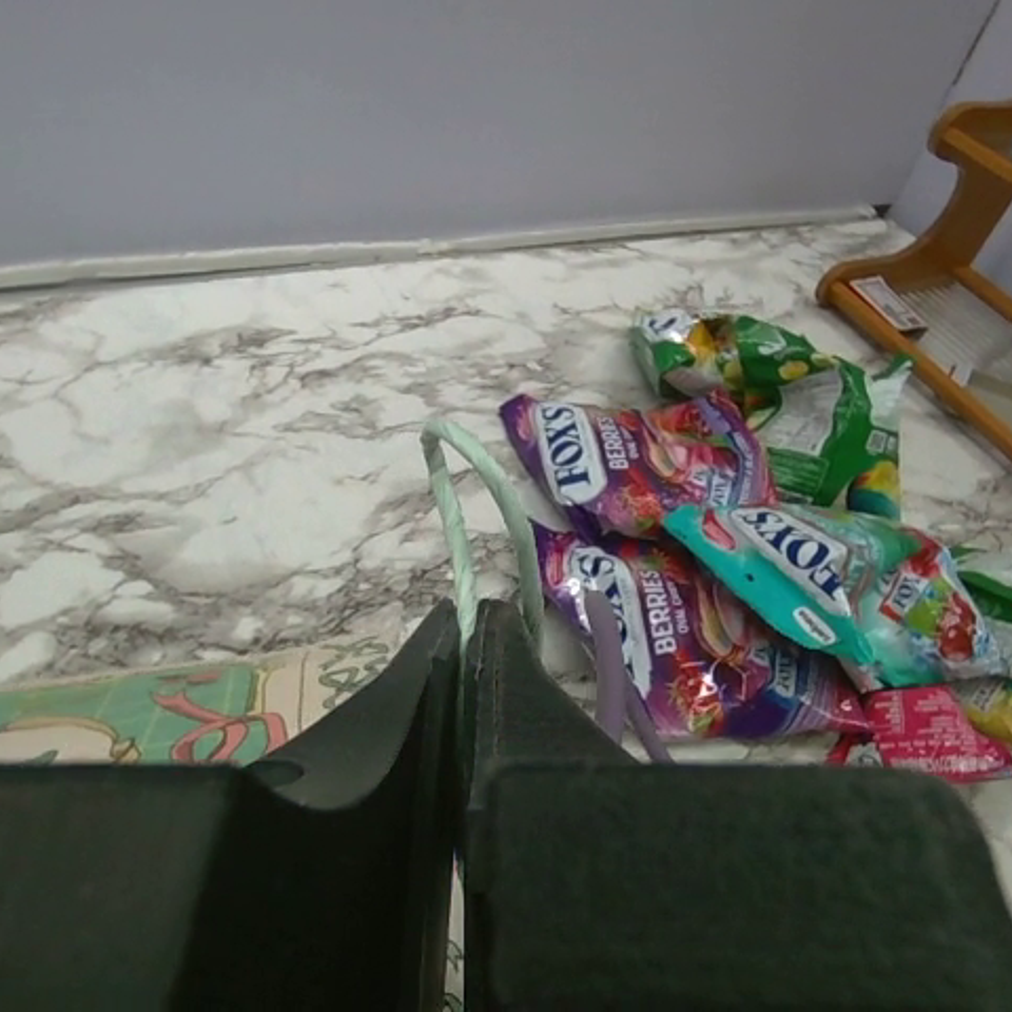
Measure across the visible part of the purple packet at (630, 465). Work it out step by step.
True span ≈ 14.4 cm
Edge pixels: (526, 467), (766, 464)
Span in the image = √((766 - 526)² + (467 - 464)²) = 240 px
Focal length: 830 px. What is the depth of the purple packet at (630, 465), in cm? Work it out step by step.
Depth = focal length × true span / span in the image = 830 × 14.4 / 240 = 49.8 cm
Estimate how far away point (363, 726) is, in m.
0.09
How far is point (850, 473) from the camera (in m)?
0.50
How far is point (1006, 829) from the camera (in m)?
0.41
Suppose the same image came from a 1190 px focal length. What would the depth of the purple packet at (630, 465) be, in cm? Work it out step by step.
Depth = focal length × true span / span in the image = 1190 × 14.4 / 240 = 71.4 cm
